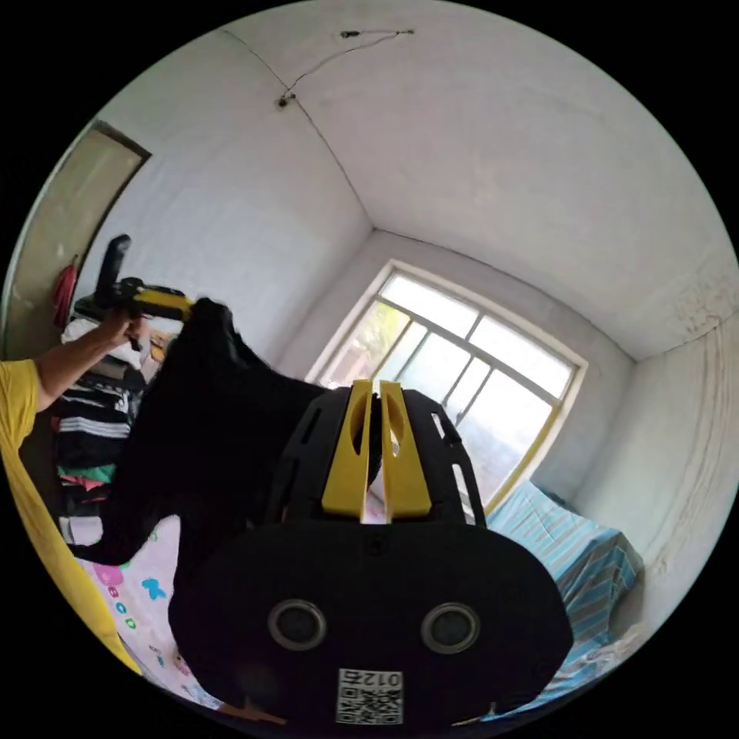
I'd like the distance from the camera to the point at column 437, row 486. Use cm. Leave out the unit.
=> 6.5
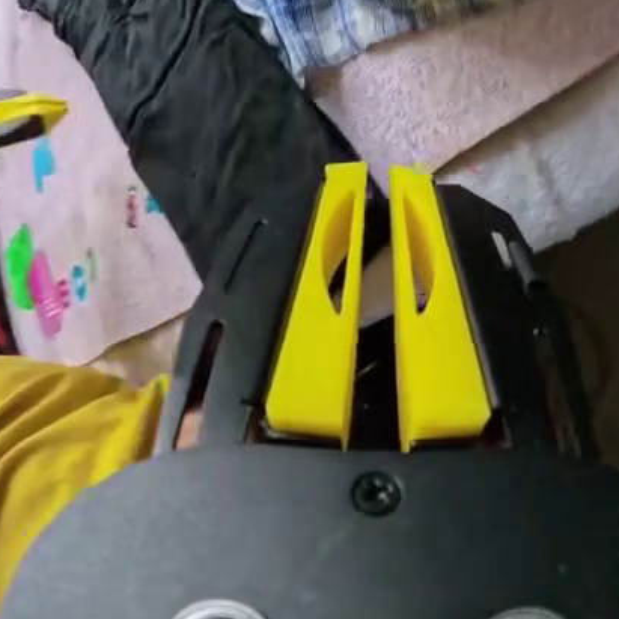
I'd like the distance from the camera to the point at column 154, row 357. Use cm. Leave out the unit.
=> 62.1
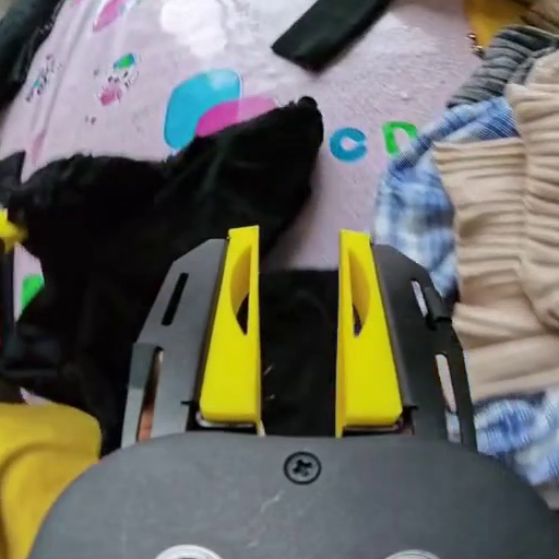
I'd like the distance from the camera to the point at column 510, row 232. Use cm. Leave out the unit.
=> 22.9
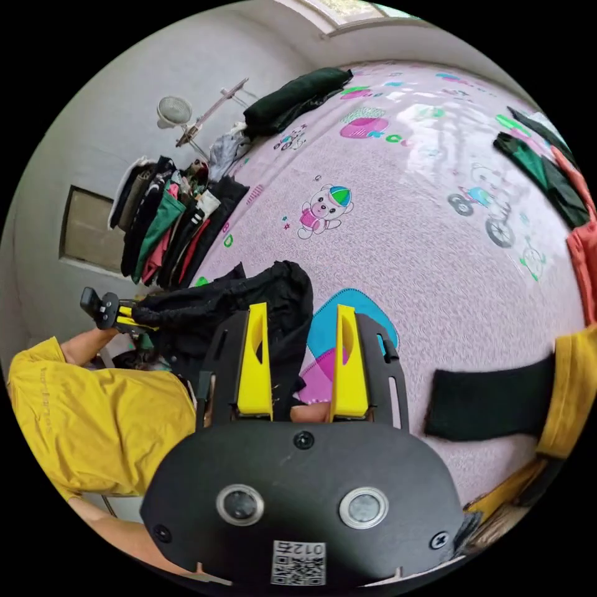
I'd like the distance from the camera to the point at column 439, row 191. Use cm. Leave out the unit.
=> 23.6
